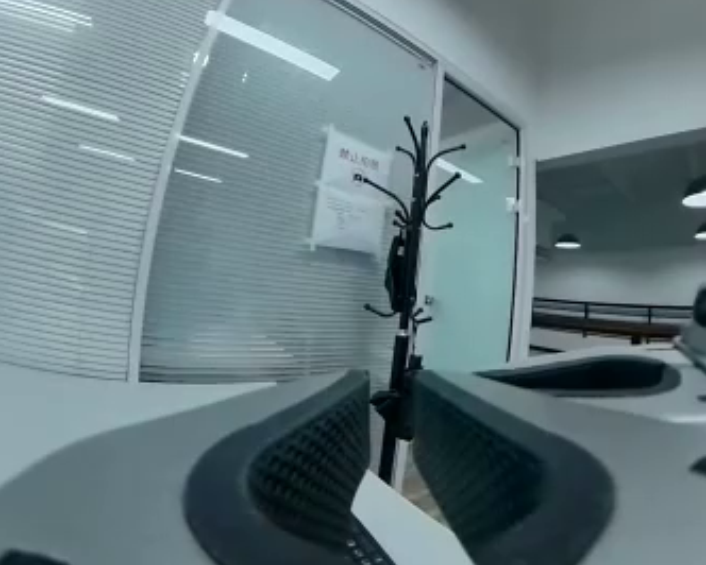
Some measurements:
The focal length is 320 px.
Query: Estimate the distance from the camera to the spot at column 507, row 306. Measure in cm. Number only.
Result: 195
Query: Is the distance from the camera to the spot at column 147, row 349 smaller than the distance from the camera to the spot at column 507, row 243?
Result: yep
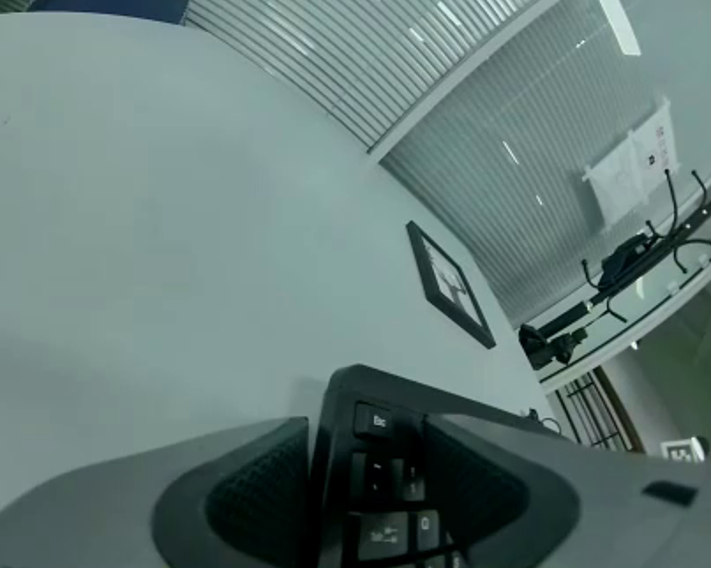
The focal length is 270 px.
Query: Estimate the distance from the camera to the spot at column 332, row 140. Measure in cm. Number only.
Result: 50
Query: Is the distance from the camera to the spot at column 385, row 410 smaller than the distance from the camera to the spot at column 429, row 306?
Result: yep
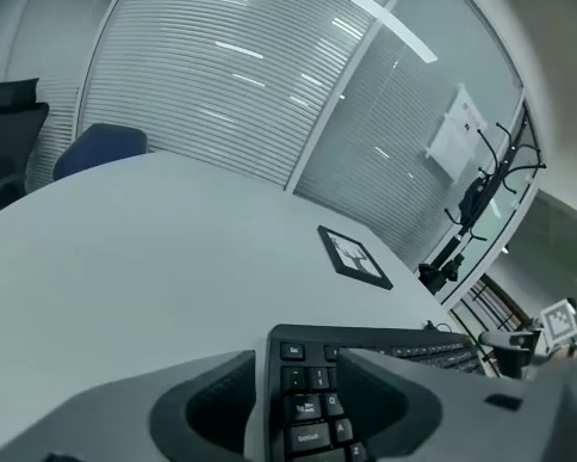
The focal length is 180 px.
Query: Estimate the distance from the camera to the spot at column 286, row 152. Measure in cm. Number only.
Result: 73
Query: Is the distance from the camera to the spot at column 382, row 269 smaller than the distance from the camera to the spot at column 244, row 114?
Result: yep
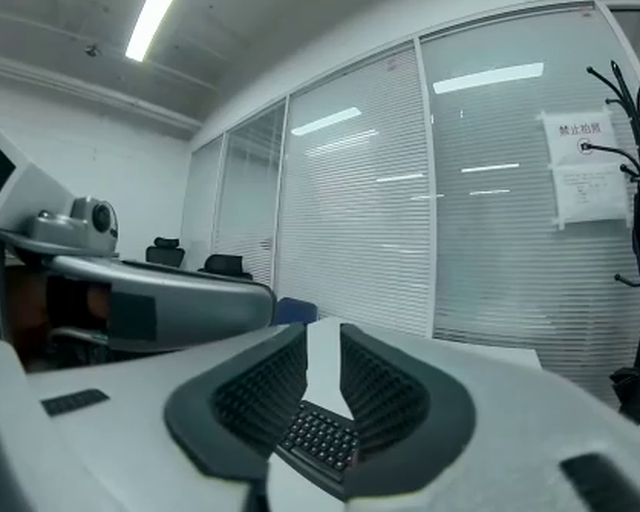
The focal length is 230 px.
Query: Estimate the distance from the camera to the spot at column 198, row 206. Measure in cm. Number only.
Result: 274
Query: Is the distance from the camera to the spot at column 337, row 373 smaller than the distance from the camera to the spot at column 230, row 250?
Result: yep
